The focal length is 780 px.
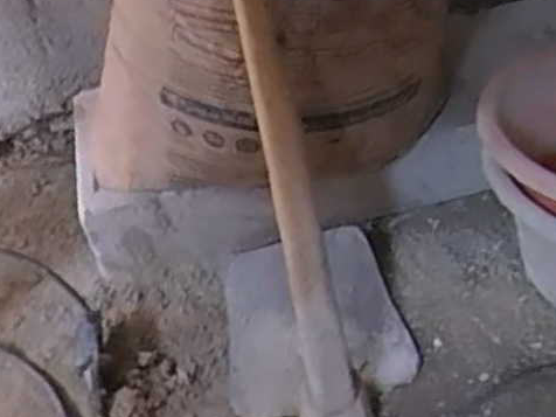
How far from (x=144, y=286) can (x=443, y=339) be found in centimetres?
30.0

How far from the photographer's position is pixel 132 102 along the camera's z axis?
2.220ft

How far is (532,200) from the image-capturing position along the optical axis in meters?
0.600

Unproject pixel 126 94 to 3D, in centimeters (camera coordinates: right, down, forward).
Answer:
(-12.9, -9.8, 67.9)

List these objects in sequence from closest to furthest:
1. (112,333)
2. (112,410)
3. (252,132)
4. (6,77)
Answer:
(252,132), (112,410), (112,333), (6,77)

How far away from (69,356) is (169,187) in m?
0.186

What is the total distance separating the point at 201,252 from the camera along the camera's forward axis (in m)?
0.798

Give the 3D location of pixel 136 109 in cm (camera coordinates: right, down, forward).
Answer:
(-12.0, -8.5, 67.8)

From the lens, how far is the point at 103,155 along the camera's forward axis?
73.3 centimetres

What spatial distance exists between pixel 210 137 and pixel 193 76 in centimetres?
5.8

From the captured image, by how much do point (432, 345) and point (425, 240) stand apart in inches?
4.92

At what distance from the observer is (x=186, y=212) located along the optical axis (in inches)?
30.02

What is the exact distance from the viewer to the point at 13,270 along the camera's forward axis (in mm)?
831

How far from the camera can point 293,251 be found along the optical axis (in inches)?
22.37

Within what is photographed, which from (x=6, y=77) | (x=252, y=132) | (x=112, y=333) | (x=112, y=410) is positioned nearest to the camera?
(x=252, y=132)

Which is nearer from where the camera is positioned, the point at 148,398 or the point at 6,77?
the point at 148,398

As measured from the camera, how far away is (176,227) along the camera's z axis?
771mm

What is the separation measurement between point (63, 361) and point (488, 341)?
39.5 cm

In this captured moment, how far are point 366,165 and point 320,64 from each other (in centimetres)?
11.9

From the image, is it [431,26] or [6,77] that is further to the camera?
[6,77]

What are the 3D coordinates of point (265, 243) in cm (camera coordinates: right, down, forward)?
(-1.2, 3.6, 79.7)

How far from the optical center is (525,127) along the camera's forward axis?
75.9 centimetres

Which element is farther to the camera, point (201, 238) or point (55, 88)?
point (55, 88)
